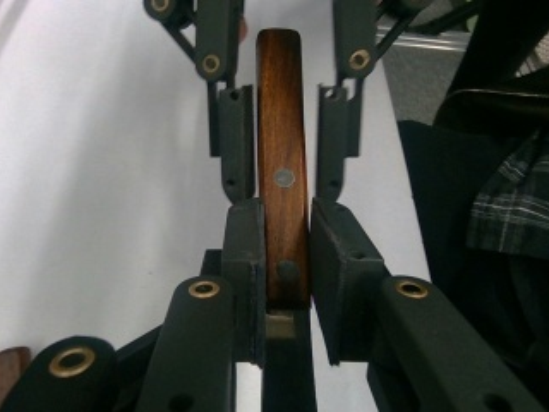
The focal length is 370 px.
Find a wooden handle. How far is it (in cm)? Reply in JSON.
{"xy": [280, 133], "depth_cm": 10.2}
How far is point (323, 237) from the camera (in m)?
0.08
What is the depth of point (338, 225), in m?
0.08
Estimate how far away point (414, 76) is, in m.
1.08
